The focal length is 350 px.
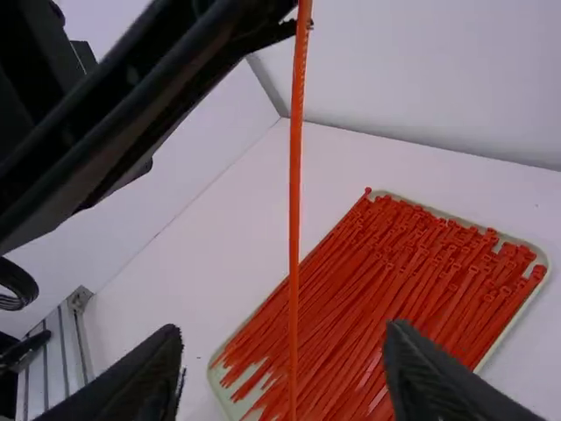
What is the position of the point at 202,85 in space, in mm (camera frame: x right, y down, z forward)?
(-15, -25, 66)

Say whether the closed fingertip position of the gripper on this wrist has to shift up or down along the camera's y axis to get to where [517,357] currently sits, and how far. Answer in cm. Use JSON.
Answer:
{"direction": "down", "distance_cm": 9.9}

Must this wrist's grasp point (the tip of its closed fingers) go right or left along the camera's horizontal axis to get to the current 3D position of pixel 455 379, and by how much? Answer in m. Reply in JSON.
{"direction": "right", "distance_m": 0.031}

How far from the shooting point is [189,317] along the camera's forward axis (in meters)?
0.565

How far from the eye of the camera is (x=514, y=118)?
0.444 metres

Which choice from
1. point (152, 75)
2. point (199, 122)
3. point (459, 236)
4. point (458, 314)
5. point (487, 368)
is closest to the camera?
point (152, 75)

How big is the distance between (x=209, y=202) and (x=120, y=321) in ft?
0.992

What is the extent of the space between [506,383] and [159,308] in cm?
52.7

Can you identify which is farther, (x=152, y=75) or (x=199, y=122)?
(x=199, y=122)

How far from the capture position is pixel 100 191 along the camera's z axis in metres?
0.090

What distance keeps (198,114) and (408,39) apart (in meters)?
0.465

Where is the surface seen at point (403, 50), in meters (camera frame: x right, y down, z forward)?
(0.178, -0.239, 0.497)

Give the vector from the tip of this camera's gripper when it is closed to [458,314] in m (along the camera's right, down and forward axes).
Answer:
(0.184, 0.070, 0.262)

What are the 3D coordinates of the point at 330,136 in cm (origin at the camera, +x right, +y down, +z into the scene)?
(10.2, -16.5, 72.6)

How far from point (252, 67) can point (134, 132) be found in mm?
832

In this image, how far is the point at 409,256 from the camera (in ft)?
1.423

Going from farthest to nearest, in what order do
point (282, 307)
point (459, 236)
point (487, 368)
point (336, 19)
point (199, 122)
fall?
point (199, 122)
point (336, 19)
point (282, 307)
point (459, 236)
point (487, 368)

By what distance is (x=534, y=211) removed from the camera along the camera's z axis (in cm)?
40.4

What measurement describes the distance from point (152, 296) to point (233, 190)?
0.274 m

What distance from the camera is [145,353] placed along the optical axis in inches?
2.91

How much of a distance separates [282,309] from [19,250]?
539 mm

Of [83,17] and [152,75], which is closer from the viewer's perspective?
[152,75]

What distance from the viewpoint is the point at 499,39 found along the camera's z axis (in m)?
0.391

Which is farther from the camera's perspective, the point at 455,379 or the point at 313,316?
the point at 313,316

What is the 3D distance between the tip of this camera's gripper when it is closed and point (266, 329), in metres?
0.395

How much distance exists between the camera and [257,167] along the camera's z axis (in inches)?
30.73

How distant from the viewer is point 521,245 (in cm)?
37.5
